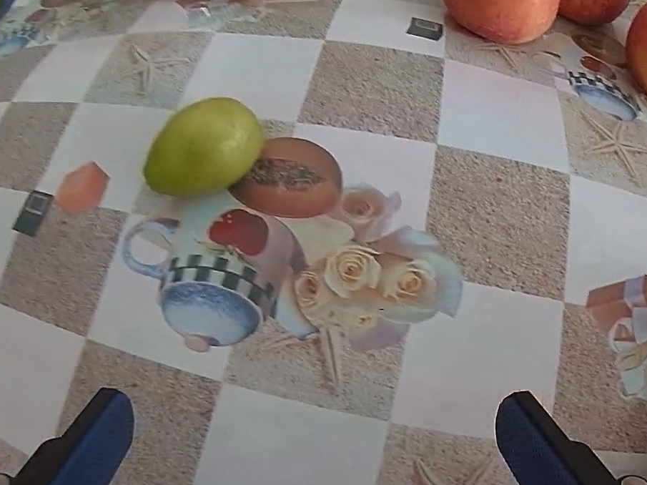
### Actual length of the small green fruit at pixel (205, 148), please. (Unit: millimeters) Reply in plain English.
Based on the photo, the length of the small green fruit at pixel (205, 148) is estimated at 54 mm.

